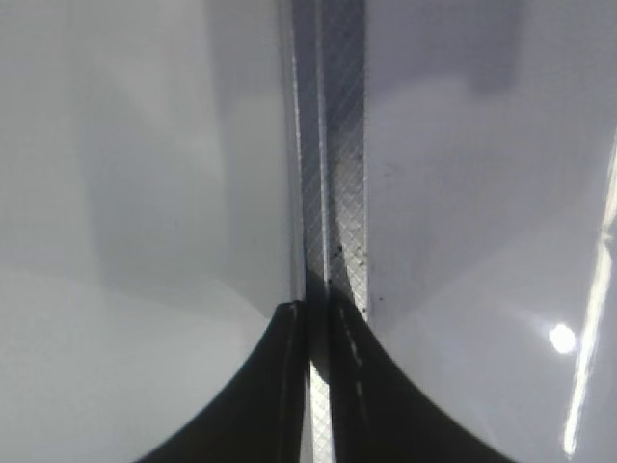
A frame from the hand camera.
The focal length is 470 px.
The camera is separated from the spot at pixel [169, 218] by 11.2 cm.
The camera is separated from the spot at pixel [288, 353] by 9.2 cm.
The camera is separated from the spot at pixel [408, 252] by 11.5 cm.
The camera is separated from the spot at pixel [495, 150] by 11.0 cm.
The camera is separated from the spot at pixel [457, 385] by 13.5 cm.
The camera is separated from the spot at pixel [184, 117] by 10.6 cm.
